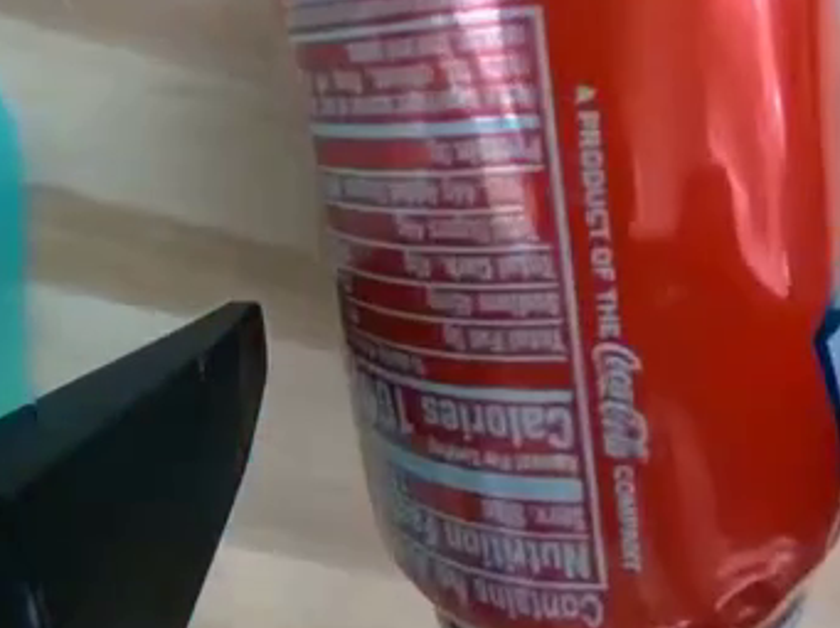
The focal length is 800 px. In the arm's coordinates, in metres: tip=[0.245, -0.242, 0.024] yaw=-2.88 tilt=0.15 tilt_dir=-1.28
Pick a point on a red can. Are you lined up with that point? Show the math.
Red can: at (582, 176)
Going straight down, the gripper lands at: (564, 334)
Gap right in the picture ≈ -0.002 m
Gap up in the picture ≈ 0.028 m
Picture right, in the arm's axes = (cos(yaw), sin(yaw)) = (cos(-2.88), sin(-2.88)) = (-0.966, -0.259)
Picture up, in the arm's axes = (-sin(yaw), cos(yaw)) = (0.259, -0.966)
Move = gap right × picture right + gap up × picture up = -0.002 × (-0.966, -0.259) + 0.028 × (0.259, -0.966) = (0.009, -0.027) m
New position = tip + move = (0.245, -0.242) + (0.009, -0.027) = (0.254, -0.269) m
Distance to move = √(0.009² + (-0.027)²) = 0.028 m
Lined up (within 0.02 m)? 0.028 ≥ 0.02, so no
